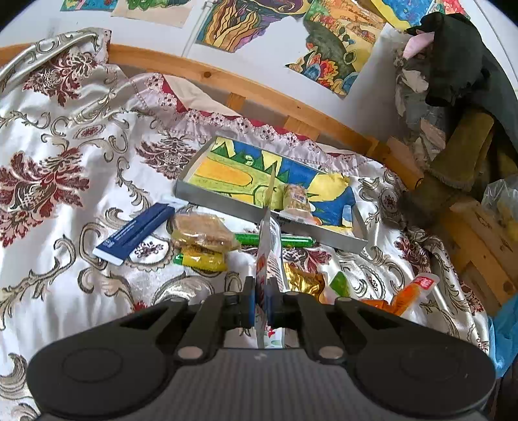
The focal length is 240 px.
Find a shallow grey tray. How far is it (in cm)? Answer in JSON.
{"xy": [227, 207], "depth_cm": 39.0}
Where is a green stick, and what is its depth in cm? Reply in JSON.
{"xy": [291, 240], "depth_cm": 37.3}
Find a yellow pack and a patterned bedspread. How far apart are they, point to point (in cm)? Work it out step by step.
Yellow pack: at (202, 261), depth ≈ 26.2 cm
Patterned bedspread: at (58, 181), depth ≈ 22.4 cm
Gap in the image plane ≈ 21.8 cm
Depth gap = 26.2 - 22.4 = 3.8 cm
Distance = √(gap in the image plane² + depth gap²) = √(21.8² + 3.8²) = 22.1 cm
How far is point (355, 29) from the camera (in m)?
0.558
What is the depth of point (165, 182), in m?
0.398
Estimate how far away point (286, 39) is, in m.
0.579
